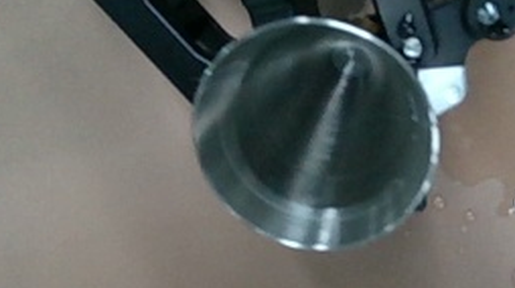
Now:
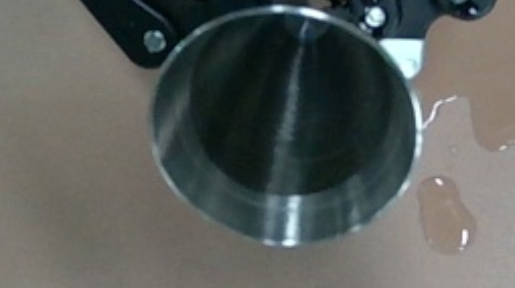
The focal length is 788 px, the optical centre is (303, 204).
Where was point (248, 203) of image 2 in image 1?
moved
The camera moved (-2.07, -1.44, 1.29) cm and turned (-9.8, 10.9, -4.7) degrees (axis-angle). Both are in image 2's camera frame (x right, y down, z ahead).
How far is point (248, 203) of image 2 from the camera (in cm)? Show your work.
Same point in image 1: it moved, so can't triangulate
Depth by eye ≈ 15.4 cm
